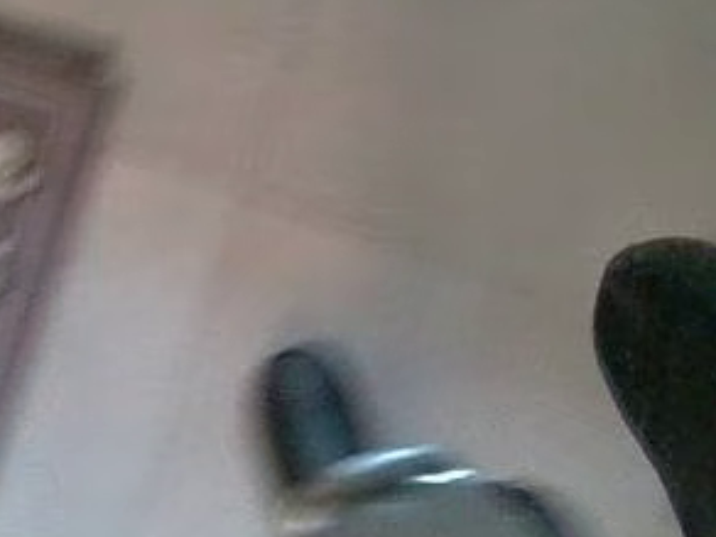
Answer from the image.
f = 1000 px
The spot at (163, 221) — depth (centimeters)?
~62.1 cm
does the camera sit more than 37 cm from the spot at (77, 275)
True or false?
true
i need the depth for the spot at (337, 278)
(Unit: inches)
~24.9 in
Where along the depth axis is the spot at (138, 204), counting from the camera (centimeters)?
~62.0 cm
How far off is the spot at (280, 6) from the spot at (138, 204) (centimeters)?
~15.6 cm
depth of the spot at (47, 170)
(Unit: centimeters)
~61.1 cm
